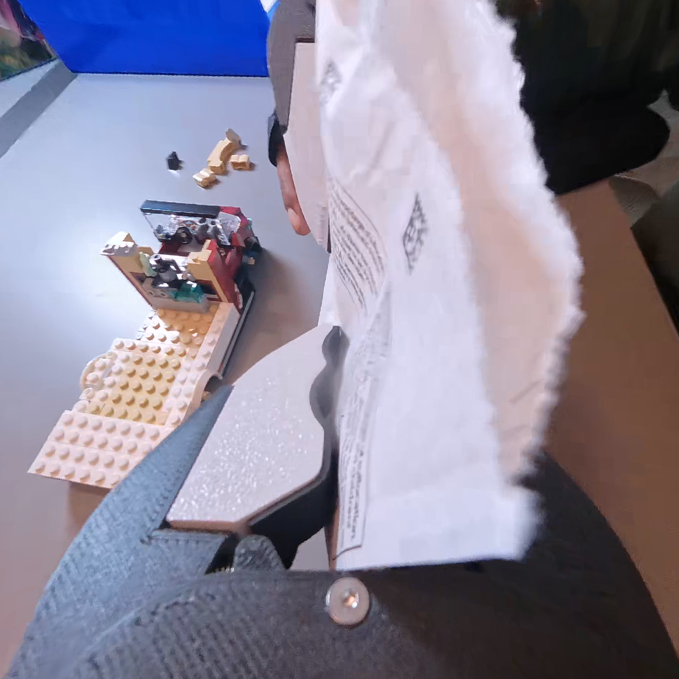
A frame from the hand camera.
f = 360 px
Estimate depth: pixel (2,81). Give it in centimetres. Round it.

48 cm

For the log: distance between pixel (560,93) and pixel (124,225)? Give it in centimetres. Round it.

36 cm

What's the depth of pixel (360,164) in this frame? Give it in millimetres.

77 mm

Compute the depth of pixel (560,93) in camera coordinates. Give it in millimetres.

284 mm

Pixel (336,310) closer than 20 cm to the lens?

yes

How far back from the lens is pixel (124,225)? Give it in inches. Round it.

12 in

